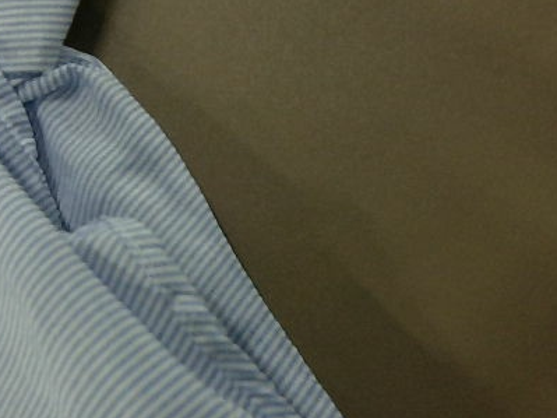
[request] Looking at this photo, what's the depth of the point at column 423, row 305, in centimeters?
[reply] 16.8 cm
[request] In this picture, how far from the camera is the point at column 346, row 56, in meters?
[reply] 0.179 m
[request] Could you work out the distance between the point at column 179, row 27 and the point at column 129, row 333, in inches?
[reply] 3.6 in
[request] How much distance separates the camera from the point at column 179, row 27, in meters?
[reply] 0.193 m
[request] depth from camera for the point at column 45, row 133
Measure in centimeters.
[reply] 19.2 cm
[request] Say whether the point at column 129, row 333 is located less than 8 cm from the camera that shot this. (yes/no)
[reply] no
